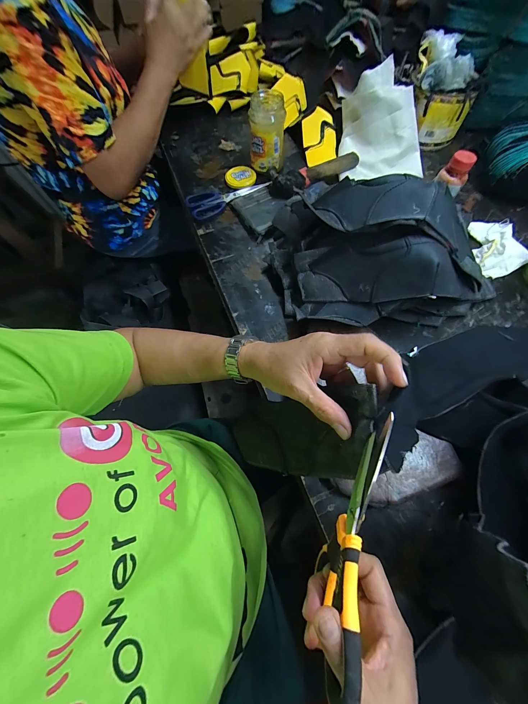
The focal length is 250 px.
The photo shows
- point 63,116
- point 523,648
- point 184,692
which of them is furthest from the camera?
point 63,116

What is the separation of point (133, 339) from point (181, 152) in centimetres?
63.3

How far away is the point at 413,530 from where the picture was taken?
0.317m

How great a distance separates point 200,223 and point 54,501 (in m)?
0.543

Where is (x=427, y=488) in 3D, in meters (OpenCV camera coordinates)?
(0.208, 0.173, 0.323)

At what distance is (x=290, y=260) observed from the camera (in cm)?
44.5

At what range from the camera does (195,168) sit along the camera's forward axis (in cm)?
64.9

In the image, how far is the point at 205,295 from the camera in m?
1.480

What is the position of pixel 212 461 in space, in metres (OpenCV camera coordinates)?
(-0.078, 0.165, 0.384)

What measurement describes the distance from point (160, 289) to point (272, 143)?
0.425m

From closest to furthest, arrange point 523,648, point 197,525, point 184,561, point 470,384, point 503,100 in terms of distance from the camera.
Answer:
1. point 523,648
2. point 184,561
3. point 197,525
4. point 470,384
5. point 503,100

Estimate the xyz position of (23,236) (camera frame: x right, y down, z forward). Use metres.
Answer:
(-1.090, -0.526, 1.155)

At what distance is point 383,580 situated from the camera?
0.206m

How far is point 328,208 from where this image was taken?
39.9 centimetres

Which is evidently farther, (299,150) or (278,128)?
(299,150)

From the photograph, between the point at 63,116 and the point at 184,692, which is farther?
the point at 63,116

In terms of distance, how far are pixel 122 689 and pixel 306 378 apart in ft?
0.752

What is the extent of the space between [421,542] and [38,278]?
1.809 metres

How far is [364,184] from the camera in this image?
37.2cm

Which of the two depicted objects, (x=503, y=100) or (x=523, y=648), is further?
(x=503, y=100)

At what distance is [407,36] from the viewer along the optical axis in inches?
24.69

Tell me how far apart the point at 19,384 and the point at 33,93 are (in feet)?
1.840

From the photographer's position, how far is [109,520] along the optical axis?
0.627 feet
